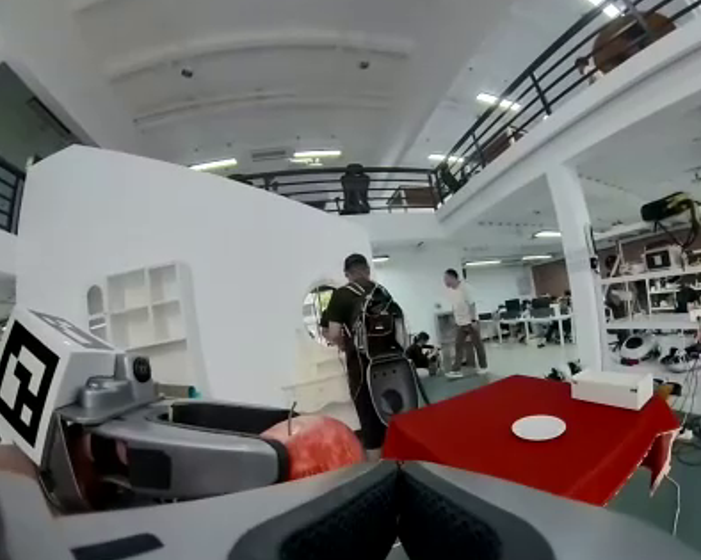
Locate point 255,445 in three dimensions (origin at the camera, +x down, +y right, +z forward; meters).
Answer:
(0.079, -0.050, 0.117)

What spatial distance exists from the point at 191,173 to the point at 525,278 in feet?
24.15

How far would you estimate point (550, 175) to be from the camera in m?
2.26

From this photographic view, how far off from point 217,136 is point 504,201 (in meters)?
6.40

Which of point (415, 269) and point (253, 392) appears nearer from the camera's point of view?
point (253, 392)

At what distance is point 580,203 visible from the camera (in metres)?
2.07

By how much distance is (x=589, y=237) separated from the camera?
6.382ft

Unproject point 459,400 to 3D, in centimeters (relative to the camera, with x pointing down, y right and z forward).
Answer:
(49.0, 44.0, 96.0)

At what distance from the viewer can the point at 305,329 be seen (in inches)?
96.79

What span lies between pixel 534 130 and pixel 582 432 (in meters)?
2.97

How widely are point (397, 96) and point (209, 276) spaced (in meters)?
5.23

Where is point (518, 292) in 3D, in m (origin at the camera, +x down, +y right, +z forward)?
(0.190, 4.333, 6.157)

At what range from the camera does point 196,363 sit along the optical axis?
2.15 meters

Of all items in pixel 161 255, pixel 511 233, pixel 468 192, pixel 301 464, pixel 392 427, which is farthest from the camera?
pixel 511 233

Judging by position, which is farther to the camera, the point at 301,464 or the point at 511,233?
the point at 511,233

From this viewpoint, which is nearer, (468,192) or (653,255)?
(653,255)

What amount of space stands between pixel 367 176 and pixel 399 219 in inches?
40.30

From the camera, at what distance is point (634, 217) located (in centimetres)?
393.4

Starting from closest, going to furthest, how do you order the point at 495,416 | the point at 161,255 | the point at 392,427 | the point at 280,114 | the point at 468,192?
the point at 495,416 → the point at 392,427 → the point at 161,255 → the point at 468,192 → the point at 280,114

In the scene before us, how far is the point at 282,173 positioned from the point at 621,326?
489.2 cm

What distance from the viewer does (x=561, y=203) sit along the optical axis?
2.17 m

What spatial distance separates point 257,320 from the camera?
2.43 meters

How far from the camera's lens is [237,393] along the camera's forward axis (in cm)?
225.8
